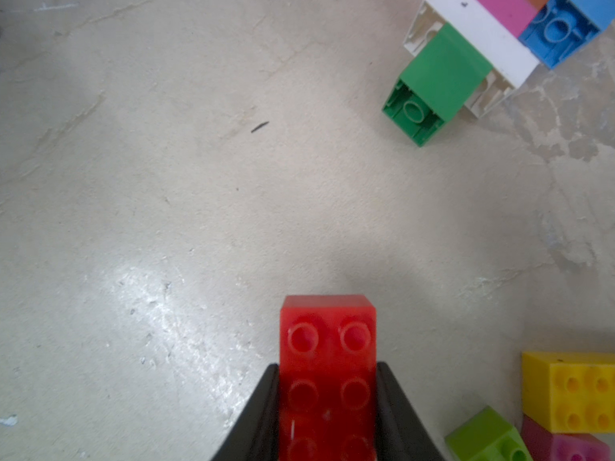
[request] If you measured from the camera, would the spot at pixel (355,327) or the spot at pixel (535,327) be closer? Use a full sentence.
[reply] The spot at pixel (355,327) and the spot at pixel (535,327) differ in depth, and the closer of them is the spot at pixel (355,327).
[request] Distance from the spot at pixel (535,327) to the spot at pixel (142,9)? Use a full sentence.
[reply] The distance from the spot at pixel (142,9) to the spot at pixel (535,327) is 28.6 centimetres.
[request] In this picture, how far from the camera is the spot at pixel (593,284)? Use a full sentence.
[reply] The spot at pixel (593,284) has a depth from the camera of 15.1 centimetres.
